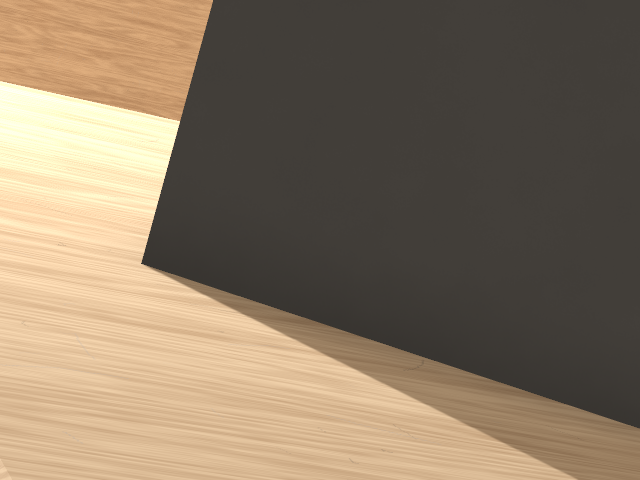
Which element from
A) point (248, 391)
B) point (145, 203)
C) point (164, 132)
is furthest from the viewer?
point (164, 132)

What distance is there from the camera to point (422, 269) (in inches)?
32.83

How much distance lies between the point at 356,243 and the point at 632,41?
0.136 m

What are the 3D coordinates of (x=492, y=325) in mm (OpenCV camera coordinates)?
(69, 34, 831)

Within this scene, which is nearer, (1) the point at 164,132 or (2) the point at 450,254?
(2) the point at 450,254

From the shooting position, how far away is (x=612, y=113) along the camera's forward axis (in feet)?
2.657

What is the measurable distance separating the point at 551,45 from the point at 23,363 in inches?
10.28

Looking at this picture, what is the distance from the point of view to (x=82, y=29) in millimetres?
3674

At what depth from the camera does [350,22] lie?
828mm

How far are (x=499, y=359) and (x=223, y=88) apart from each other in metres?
0.156

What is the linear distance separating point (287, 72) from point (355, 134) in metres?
0.037

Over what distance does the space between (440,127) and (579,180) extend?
5.9cm

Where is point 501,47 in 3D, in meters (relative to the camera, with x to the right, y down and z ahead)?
(0.071, -0.076, 0.816)

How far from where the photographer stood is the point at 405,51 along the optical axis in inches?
32.45

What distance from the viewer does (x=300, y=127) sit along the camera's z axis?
837mm

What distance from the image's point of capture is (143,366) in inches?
27.82

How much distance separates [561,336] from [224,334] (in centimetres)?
13.9

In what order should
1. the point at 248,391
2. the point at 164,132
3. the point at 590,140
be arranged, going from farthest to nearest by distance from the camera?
the point at 164,132 → the point at 590,140 → the point at 248,391

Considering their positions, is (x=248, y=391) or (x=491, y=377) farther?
(x=491, y=377)

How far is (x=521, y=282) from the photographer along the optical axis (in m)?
0.826

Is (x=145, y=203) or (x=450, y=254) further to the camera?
(x=145, y=203)

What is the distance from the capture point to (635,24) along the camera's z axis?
0.804 meters

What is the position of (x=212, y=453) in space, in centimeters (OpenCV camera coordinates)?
(-3.3, 6.5, 63.3)
